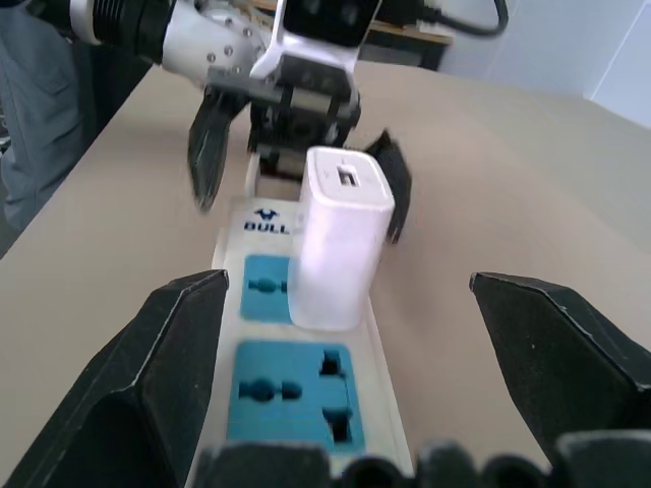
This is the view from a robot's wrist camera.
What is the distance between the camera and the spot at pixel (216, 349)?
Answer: 95 millimeters
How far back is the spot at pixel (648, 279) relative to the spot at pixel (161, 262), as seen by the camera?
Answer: 90 millimeters
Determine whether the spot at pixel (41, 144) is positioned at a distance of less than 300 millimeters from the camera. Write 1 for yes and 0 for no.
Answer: 0
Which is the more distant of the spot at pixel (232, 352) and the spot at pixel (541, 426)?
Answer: The spot at pixel (232, 352)
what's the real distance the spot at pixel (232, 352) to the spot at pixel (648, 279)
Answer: 309 millimeters
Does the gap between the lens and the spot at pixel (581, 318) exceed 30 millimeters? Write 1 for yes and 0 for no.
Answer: 1
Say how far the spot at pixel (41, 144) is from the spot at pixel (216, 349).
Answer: 845 millimeters
